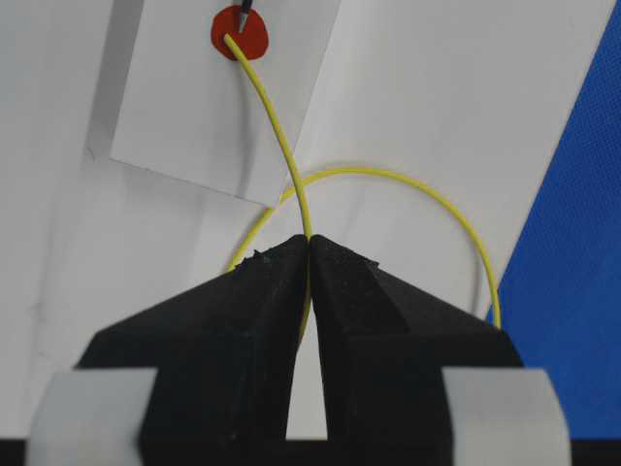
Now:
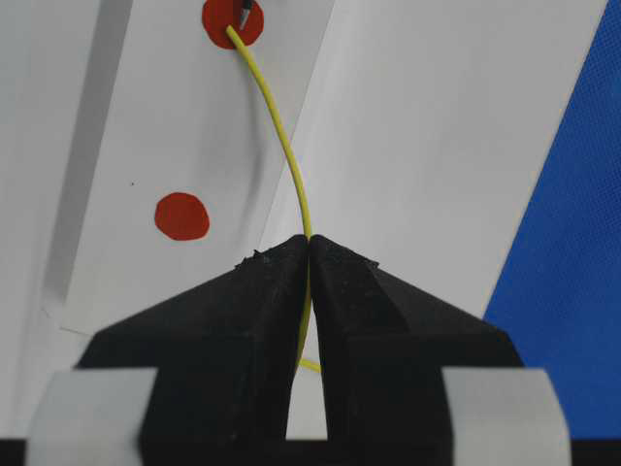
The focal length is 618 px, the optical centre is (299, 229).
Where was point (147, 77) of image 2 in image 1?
out of view
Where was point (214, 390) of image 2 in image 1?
on the gripper
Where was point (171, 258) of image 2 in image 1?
[226, 82]
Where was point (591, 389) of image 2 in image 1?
out of view
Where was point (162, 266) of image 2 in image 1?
[217, 90]
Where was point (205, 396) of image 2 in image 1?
on the gripper
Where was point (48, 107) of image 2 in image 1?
out of view
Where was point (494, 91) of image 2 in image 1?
out of view
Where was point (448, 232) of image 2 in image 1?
[511, 74]
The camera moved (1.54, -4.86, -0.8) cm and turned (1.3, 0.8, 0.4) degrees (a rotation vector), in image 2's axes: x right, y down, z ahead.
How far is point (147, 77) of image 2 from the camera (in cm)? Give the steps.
Match in image 1: out of view, so can't triangulate
Depth ≈ 17.6 cm
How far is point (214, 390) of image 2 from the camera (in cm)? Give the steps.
Match in image 1: it moves with the camera, so can't triangulate
Depth ≈ 6.7 cm
